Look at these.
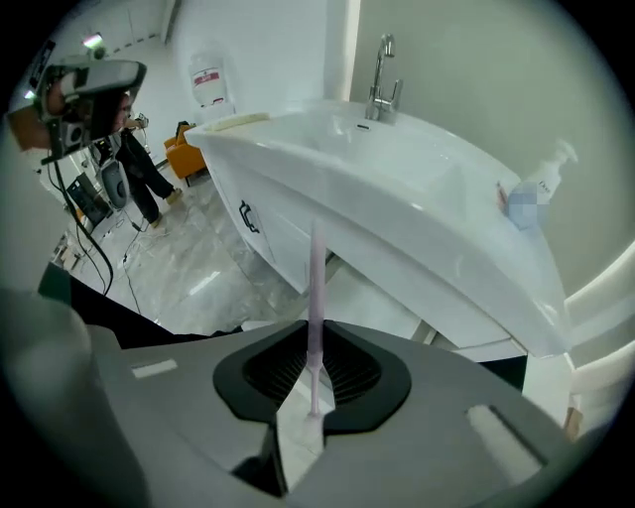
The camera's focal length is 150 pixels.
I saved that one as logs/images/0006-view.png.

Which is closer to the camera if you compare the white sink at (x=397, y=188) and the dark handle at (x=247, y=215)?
white sink
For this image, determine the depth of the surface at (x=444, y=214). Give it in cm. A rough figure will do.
10
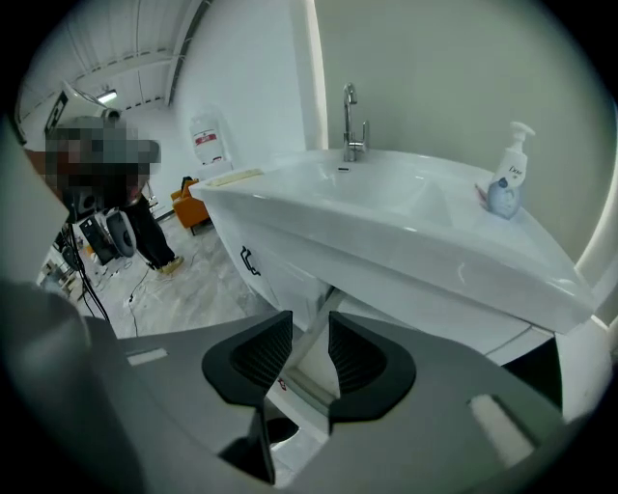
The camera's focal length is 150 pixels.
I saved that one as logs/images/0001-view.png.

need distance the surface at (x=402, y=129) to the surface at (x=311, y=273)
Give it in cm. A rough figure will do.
67
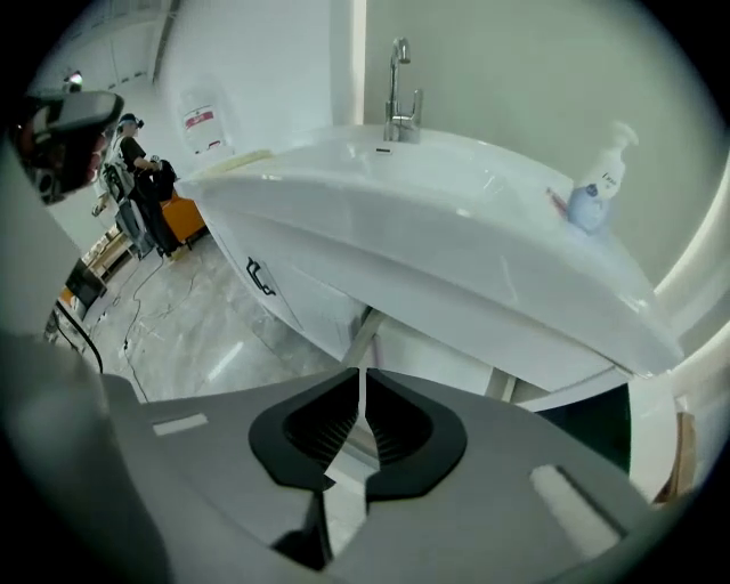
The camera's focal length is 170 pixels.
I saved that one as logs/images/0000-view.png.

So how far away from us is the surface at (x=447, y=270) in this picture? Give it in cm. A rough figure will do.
11
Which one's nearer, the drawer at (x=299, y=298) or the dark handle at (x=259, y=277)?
drawer
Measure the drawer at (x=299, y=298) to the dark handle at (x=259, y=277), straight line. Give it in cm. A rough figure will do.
17
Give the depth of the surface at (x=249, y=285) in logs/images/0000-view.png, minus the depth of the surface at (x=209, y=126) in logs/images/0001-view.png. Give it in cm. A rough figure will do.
-31
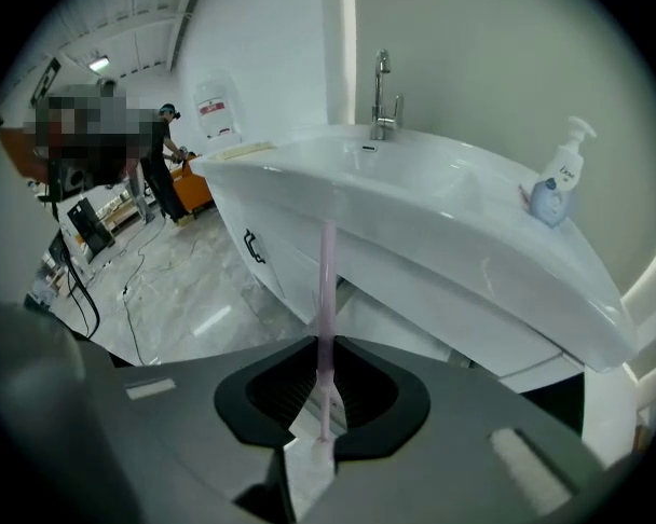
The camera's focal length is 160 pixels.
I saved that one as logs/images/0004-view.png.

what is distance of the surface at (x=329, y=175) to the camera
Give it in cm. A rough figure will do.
14
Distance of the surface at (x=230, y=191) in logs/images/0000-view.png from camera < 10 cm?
Nope.
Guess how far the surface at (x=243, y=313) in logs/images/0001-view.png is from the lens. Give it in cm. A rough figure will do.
83
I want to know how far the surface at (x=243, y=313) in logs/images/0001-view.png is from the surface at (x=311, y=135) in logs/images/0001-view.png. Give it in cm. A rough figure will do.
110
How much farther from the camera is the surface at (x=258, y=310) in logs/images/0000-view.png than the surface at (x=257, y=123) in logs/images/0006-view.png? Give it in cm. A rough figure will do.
52
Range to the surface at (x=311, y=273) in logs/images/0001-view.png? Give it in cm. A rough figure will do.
27
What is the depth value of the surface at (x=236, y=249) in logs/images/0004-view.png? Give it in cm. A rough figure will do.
122
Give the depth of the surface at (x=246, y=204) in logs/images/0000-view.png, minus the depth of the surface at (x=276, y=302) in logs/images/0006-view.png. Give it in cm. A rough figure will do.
-62
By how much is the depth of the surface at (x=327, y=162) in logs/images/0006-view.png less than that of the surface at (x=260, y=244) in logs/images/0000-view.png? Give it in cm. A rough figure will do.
16
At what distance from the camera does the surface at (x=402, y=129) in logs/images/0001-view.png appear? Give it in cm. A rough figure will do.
45
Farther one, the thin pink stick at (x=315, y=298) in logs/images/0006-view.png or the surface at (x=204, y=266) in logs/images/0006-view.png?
surface at (x=204, y=266) in logs/images/0006-view.png
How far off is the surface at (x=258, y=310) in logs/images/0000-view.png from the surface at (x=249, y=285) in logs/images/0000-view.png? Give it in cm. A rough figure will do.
36
